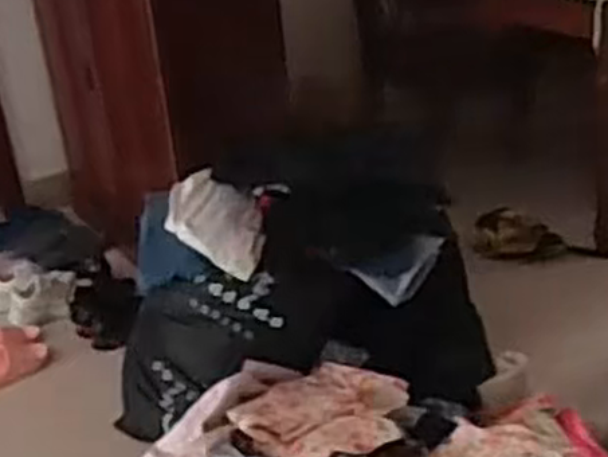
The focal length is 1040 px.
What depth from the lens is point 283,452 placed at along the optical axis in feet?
6.60

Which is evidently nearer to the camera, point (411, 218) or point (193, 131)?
point (411, 218)

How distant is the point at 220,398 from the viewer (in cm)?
220.0

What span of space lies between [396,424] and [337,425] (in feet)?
0.38

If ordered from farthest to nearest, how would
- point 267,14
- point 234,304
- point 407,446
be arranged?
1. point 267,14
2. point 234,304
3. point 407,446

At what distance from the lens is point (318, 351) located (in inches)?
87.57

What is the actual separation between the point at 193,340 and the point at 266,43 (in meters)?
0.82

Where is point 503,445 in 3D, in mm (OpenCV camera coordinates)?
(363, 393, 1856)

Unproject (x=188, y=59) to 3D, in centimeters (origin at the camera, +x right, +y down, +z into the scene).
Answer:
(-29.5, -43.0, 269.8)

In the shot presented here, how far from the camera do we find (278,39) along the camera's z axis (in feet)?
8.82

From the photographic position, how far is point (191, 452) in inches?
83.45

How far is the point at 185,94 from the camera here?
107.36 inches

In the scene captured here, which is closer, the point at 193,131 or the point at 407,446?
the point at 407,446

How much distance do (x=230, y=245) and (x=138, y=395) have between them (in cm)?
47.8

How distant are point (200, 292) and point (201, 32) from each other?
0.76m

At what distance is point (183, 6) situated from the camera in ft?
8.77

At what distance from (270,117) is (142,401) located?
0.80 meters

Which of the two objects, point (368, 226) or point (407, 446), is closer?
point (407, 446)

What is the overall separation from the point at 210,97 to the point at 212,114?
0.147 ft

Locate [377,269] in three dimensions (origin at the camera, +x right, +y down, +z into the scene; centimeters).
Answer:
(15.7, 8.7, 220.9)

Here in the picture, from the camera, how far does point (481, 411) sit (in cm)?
220.6

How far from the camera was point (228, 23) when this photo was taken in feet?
8.76

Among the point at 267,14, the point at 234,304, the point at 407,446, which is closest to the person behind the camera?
the point at 407,446
